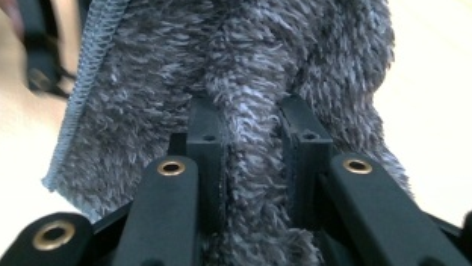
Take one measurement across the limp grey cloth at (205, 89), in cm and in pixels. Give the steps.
Real size ~ 8.6 cm
Edge pixels: (74, 89), (375, 89)
Apparent size = 375 - 74 = 301 px
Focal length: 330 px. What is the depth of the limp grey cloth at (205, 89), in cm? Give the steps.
Depth = focal length * real size / apparent size = 330 * 8.6 / 301 = 9.4 cm
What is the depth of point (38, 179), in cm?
19.5
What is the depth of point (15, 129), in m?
0.21
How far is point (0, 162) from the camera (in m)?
0.20
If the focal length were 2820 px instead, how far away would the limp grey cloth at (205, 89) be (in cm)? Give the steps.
Depth = focal length * real size / apparent size = 2820 * 8.6 / 301 = 80.6 cm
